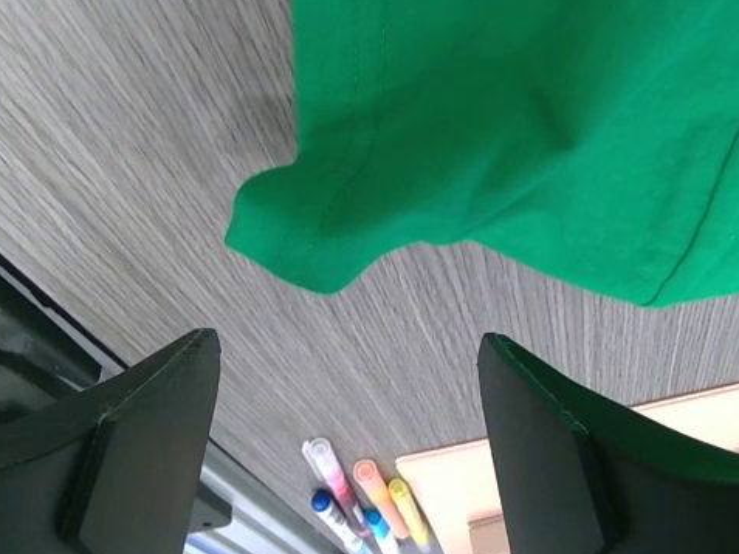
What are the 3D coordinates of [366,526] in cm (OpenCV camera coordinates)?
(-0.2, 16.3, 39.7)

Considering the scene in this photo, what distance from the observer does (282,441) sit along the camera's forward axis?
30.7 cm

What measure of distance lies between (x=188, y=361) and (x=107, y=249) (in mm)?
88

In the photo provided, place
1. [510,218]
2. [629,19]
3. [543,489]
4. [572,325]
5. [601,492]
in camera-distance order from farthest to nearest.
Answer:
1. [572,325]
2. [510,218]
3. [629,19]
4. [543,489]
5. [601,492]

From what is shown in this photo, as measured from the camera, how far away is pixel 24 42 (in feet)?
0.444

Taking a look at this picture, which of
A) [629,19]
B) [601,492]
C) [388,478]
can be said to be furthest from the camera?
[388,478]

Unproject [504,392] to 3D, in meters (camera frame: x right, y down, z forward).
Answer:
(0.028, 0.024, 0.126)

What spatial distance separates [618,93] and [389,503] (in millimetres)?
289

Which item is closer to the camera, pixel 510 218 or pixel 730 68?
pixel 730 68

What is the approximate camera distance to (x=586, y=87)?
0.469 feet

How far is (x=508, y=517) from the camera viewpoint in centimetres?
12.4

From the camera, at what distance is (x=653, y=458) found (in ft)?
0.226

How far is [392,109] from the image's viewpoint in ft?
0.510

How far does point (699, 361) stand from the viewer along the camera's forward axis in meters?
0.287

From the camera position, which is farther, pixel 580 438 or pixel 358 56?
pixel 358 56

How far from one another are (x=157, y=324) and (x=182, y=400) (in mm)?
112

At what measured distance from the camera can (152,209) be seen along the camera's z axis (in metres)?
0.178

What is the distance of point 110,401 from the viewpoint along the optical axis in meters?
0.092

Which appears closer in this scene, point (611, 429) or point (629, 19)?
point (611, 429)

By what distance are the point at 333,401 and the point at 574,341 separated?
10.9 cm

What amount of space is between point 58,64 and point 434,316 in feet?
0.501

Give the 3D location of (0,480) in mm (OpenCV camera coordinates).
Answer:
(-36, 20, 58)

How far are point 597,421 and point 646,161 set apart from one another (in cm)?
12.0
